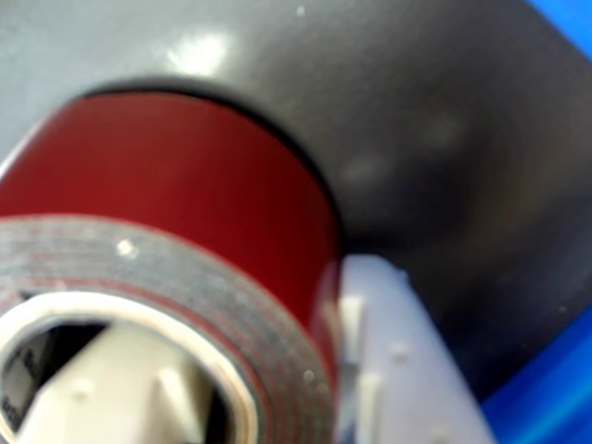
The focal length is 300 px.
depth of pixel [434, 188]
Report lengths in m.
0.11 meters
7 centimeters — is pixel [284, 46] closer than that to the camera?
no
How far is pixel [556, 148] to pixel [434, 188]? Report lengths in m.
0.04 meters
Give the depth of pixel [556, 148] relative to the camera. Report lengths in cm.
10 centimeters
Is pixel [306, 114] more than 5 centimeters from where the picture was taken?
yes
